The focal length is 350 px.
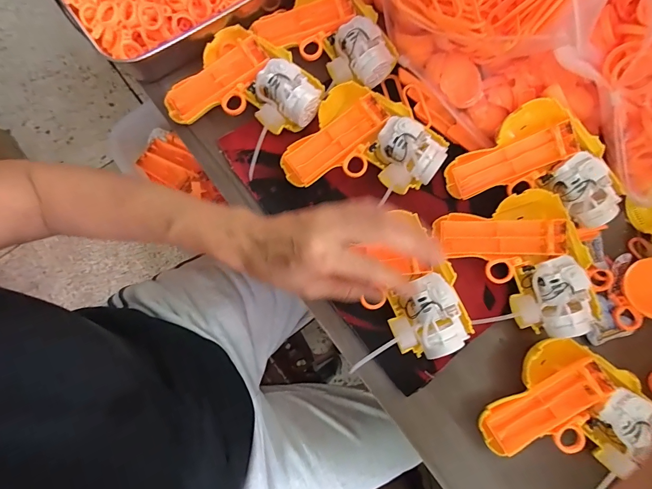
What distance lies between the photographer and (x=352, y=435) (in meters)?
0.458

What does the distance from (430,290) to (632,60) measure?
0.262m

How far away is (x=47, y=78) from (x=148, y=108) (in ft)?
2.806

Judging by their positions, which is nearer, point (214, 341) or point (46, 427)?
point (46, 427)

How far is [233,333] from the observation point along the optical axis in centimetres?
43.8

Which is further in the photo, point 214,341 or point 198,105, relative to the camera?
point 214,341

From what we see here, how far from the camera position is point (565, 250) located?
32.7 cm

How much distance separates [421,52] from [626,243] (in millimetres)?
295

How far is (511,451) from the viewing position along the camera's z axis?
12.35 inches

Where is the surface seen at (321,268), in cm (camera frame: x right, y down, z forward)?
(-0.3, 1.8, 25.5)

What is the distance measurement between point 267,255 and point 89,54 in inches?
51.43

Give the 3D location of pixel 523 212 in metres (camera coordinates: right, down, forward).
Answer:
(0.200, -0.032, 0.360)

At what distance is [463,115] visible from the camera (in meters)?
0.388

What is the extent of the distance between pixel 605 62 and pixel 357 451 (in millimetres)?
494

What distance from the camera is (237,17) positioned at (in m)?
0.378

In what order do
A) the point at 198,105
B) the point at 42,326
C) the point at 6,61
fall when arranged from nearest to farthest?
the point at 42,326 < the point at 198,105 < the point at 6,61

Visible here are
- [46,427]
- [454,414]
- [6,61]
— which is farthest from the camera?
[6,61]

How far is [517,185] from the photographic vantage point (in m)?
0.352

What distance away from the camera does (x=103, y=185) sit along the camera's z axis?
0.304m

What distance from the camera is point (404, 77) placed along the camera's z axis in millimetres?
395

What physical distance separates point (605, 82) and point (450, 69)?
0.138 metres

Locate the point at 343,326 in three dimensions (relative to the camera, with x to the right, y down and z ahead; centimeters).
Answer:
(1.7, 8.1, 34.9)

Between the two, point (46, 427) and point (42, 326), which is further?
point (42, 326)
